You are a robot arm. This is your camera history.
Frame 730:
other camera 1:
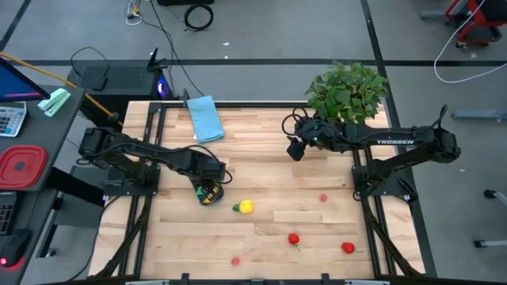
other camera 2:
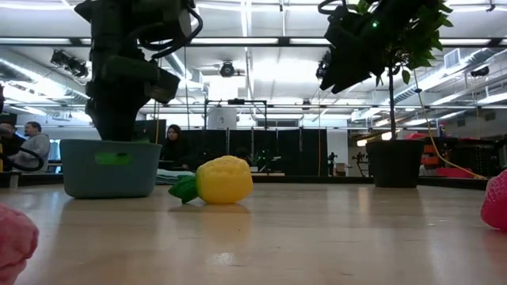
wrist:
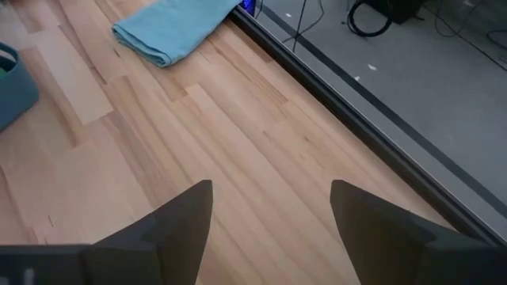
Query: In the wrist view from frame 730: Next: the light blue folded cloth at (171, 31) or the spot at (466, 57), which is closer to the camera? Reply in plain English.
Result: It looks like the light blue folded cloth at (171, 31) is nearer.
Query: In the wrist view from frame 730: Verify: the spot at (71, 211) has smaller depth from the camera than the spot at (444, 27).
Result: Yep.
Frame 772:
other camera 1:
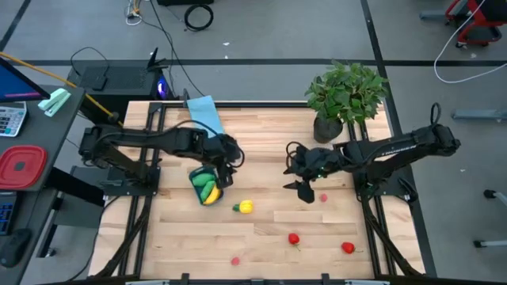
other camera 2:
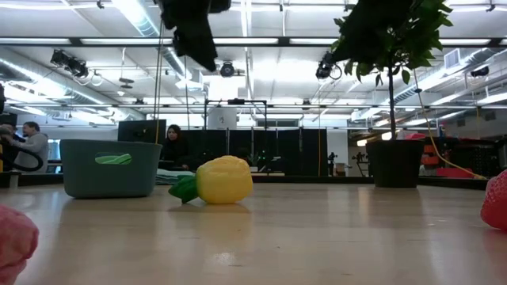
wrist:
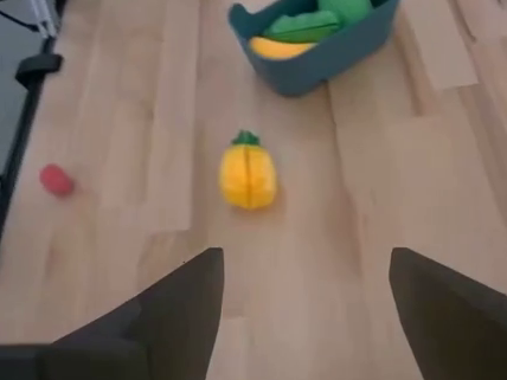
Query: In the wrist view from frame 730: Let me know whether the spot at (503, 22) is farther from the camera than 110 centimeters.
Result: Yep.
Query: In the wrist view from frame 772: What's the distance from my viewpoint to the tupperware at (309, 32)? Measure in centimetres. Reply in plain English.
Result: Looks like 36.2 centimeters.
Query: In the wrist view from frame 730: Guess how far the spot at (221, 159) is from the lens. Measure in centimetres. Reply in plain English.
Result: Estimated at 32.8 centimeters.
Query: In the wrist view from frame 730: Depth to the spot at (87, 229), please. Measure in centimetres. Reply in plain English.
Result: Roughly 26.9 centimeters from the viewpoint.
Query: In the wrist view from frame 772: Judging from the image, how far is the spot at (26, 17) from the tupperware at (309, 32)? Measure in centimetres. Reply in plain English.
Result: My estimate is 43.7 centimeters.
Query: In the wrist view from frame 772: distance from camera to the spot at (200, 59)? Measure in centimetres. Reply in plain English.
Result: Looks like 43.9 centimeters.
